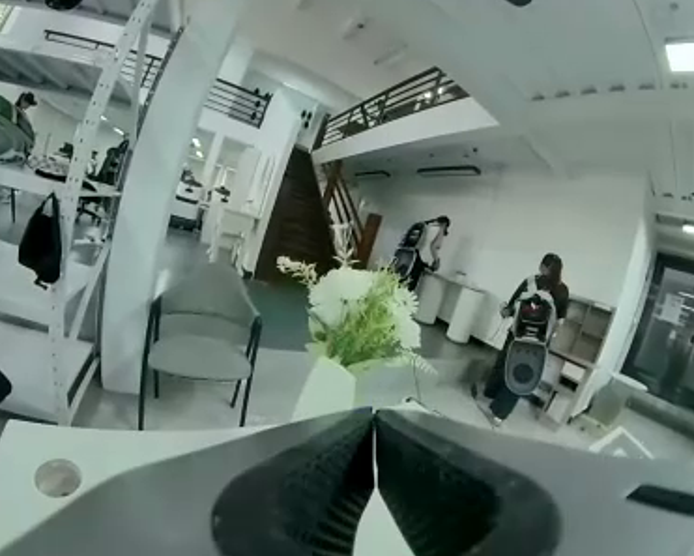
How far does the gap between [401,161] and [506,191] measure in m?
2.006

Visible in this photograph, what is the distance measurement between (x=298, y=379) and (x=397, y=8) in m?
2.541

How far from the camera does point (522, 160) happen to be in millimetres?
3023

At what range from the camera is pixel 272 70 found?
4943 millimetres

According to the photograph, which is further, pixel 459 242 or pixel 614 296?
pixel 459 242

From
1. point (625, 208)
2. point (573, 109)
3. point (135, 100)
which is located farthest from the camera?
point (625, 208)

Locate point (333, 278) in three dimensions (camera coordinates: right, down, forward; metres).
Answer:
(-0.014, 0.000, 0.304)

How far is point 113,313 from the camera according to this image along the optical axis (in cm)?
116.7

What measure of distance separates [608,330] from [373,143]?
3.774 m

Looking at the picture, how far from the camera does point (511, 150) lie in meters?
2.918

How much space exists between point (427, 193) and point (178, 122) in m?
3.903

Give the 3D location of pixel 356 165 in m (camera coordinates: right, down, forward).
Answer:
(0.146, -1.948, 4.677)

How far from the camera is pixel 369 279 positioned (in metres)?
0.314

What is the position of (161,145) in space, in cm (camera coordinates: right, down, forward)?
(-84.0, -58.9, 108.5)

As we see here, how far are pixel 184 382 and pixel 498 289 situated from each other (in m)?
3.331

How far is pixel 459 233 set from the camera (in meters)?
3.778

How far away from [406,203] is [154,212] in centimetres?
405.8

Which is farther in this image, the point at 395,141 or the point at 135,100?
the point at 395,141

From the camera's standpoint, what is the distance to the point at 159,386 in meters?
1.436

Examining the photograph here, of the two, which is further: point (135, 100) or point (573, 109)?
point (573, 109)

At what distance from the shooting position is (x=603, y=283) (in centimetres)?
222.5

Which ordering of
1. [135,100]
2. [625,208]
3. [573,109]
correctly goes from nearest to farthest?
1. [135,100]
2. [573,109]
3. [625,208]

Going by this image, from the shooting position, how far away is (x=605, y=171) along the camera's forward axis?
7.469 ft
